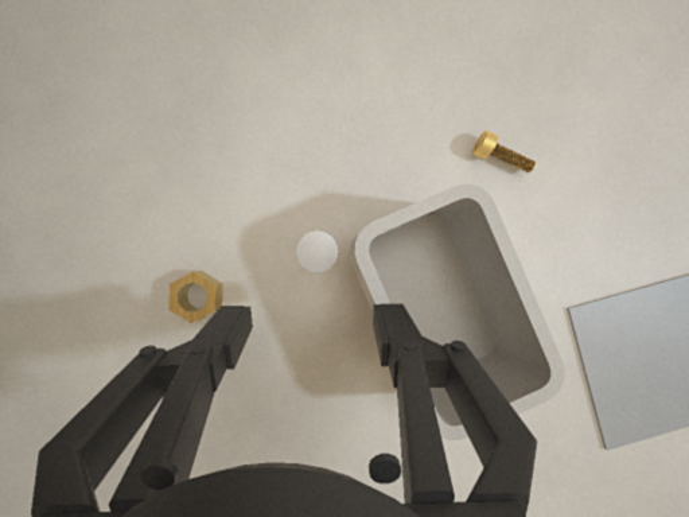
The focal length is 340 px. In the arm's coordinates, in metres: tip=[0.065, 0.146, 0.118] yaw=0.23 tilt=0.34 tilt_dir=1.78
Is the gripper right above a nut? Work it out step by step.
Nut: pixel (182, 296)
Going straight down, the gripper lands at: (319, 296)
Error right in the image: about -0.080 m
Error up in the image: about 0.002 m
Image right, in the arm's axes = (cos(yaw), sin(yaw)) = (cos(0.23), sin(0.23)) = (0.974, 0.228)
Image up, in the arm's axes = (-sin(yaw), cos(yaw)) = (-0.228, 0.974)
Move = error right * image right + error up * image up = -0.080 * (0.974, 0.228) + 0.002 * (-0.228, 0.974) = (-0.078, -0.016) m
Target = tip + move = (0.065, 0.146) + (-0.078, -0.016) = (-0.013, 0.130) m
Distance to move = sqrt((-0.078)^2 + (-0.016)^2) = 0.080 m
Lined up (within 0.02 m)? 0.080 >= 0.02, so no
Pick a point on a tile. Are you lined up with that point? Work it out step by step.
Tile: pixel (637, 360)
Going straight down, the gripper lands at: (319, 296)
Error right in the image: about 0.197 m
Error up in the image: about -0.042 m
Image right, in the arm's axes = (cos(yaw), sin(yaw)) = (cos(0.23), sin(0.23)) = (0.974, 0.228)
Image up, in the arm's axes = (-sin(yaw), cos(yaw)) = (-0.228, 0.974)
Move = error right * image right + error up * image up = 0.197 * (0.974, 0.228) + (-0.042) * (-0.228, 0.974) = (0.201, 0.004) m
Target = tip + move = (0.065, 0.146) + (0.201, 0.004) = (0.266, 0.150) m
Distance to move = sqrt(0.201^2 + 0.004^2) = 0.201 m
Lined up (within 0.02 m)? 0.201 >= 0.02, so no
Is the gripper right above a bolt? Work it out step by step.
Bolt: pixel (501, 152)
Going straight down, the gripper lands at: (319, 296)
Error right in the image: about 0.109 m
Error up in the image: about 0.084 m
Image right, in the arm's axes = (cos(yaw), sin(yaw)) = (cos(0.23), sin(0.23)) = (0.974, 0.228)
Image up, in the arm's axes = (-sin(yaw), cos(yaw)) = (-0.228, 0.974)
Move = error right * image right + error up * image up = 0.109 * (0.974, 0.228) + 0.084 * (-0.228, 0.974) = (0.087, 0.107) m
Target = tip + move = (0.065, 0.146) + (0.087, 0.107) = (0.152, 0.253) m
Distance to move = sqrt(0.087^2 + 0.107^2) = 0.138 m
Lined up (within 0.02 m)? 0.138 >= 0.02, so no
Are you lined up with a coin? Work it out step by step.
Coin: pixel (316, 252)
Going straight down, the gripper lands at: (319, 296)
Error right in the image: about -0.001 m
Error up in the image: about 0.027 m
Image right, in the arm's axes = (cos(yaw), sin(yaw)) = (cos(0.23), sin(0.23)) = (0.974, 0.228)
Image up, in the arm's axes = (-sin(yaw), cos(yaw)) = (-0.228, 0.974)
Move = error right * image right + error up * image up = -0.001 * (0.974, 0.228) + 0.027 * (-0.228, 0.974) = (-0.007, 0.026) m
Target = tip + move = (0.065, 0.146) + (-0.007, 0.026) = (0.058, 0.172) m
Distance to move = sqrt((-0.007)^2 + 0.026^2) = 0.027 m
Lined up (within 0.02 m)? 0.027 >= 0.02, so no
